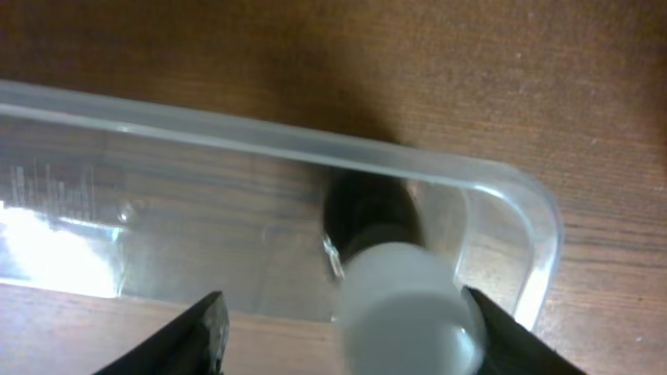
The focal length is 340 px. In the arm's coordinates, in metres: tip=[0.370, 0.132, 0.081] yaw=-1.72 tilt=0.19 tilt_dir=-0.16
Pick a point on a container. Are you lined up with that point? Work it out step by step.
Container: pixel (161, 196)
Spot straight below the gripper: (330, 212)
Offset right in the picture ≈ -0.091 m
Offset up in the picture ≈ 0.008 m
Picture right, in the arm's axes = (cos(yaw), sin(yaw)) = (cos(-1.72), sin(-1.72)) = (-0.149, -0.989)
Picture up, in the arm's axes = (-sin(yaw), cos(yaw)) = (0.989, -0.149)
Move = offset right × picture right + offset up × picture up = -0.091 × (-0.149, -0.989) + 0.008 × (0.989, -0.149) = (0.021, 0.089) m
Target = tip + move = (0.370, 0.132) + (0.021, 0.089) = (0.391, 0.221) m
Length of the move = √(0.021² + 0.089²) = 0.091 m
Lined up (within 0.02 m)? 0.091 ≥ 0.02, so no
